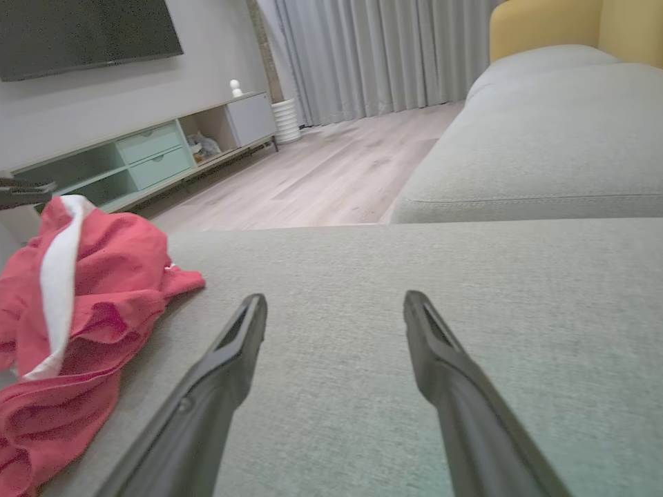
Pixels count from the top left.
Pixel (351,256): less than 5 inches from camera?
nope

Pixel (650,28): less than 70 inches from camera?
yep

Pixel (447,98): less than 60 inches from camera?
nope

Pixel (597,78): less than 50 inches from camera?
yep

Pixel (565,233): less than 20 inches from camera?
yep

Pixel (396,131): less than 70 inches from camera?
nope

